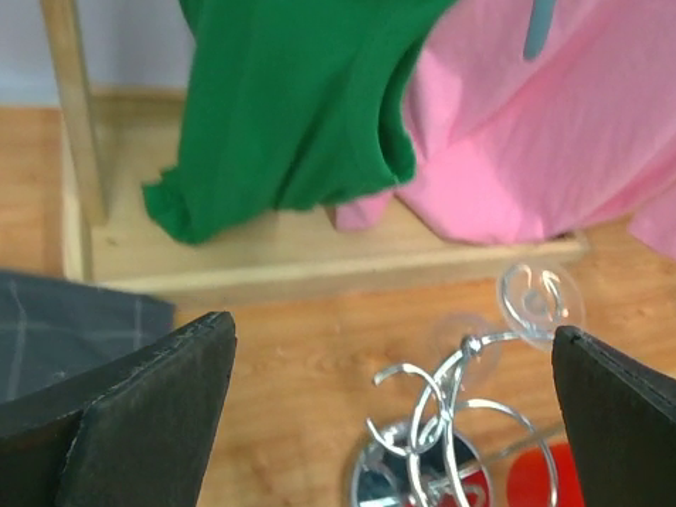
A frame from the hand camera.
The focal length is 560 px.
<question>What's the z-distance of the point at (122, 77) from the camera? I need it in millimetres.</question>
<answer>630 millimetres, roughly.</answer>
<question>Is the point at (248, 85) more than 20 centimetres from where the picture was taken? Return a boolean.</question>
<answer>true</answer>
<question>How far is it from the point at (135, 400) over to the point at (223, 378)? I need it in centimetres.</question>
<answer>About 4.8 centimetres apart.</answer>
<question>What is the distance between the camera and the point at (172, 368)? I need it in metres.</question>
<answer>Its depth is about 0.113 metres.</answer>
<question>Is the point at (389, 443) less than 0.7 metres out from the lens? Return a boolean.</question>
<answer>true</answer>
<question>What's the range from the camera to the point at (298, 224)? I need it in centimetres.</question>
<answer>Approximately 62.0 centimetres.</answer>
